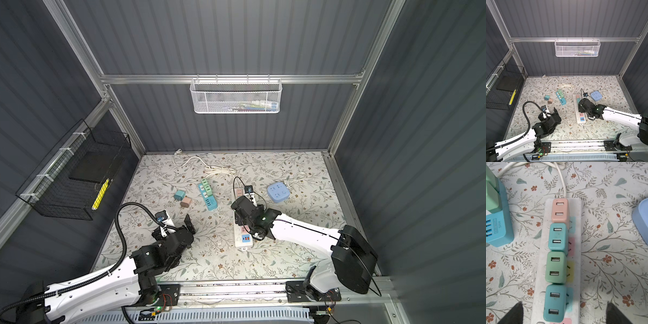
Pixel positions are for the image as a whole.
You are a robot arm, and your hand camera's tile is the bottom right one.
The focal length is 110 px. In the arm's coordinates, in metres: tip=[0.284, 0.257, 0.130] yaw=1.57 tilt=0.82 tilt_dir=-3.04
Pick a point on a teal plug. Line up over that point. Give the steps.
Teal plug: at (555, 303)
Spot straight below the gripper: (569, 298)
Gap right in the picture ≈ -0.015 m
Gap up in the picture ≈ -0.001 m
Picture right, in the arm's axes = (cos(yaw), sin(yaw)) = (cos(1.57), sin(1.57)) = (0.001, 1.000)
Picture up, in the arm's axes = (-sin(yaw), cos(yaw)) = (-1.000, 0.001)
Move = gap right × picture right + gap up × picture up = -0.015 × (0.001, 1.000) + (-0.001) × (-1.000, 0.001) = (0.001, -0.015) m
New position = tip + move = (0.284, 0.257) + (0.001, -0.015) = (0.285, 0.242) m
Distance to move = √(0.001² + (-0.015)²) = 0.015 m
Lined up before moving (within 0.02 m)? 0.015 < 0.02, so yes
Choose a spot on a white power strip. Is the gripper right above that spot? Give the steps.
White power strip: at (539, 284)
Spot straight below the gripper: (569, 298)
Gap right in the picture ≈ -0.051 m
Gap up in the picture ≈ 0.021 m
Picture right, in the arm's axes = (cos(yaw), sin(yaw)) = (cos(1.57), sin(1.57)) = (0.001, 1.000)
Picture up, in the arm's axes = (-sin(yaw), cos(yaw)) = (-1.000, 0.001)
Move = gap right × picture right + gap up × picture up = -0.051 × (0.001, 1.000) + 0.021 × (-1.000, 0.001) = (-0.021, -0.051) m
New position = tip + move = (0.284, 0.257) + (-0.021, -0.051) = (0.263, 0.206) m
Distance to move = √((-0.021)² + (-0.051)²) = 0.055 m
Lined up (within 0.02 m)? 0.055 ≥ 0.02, so no
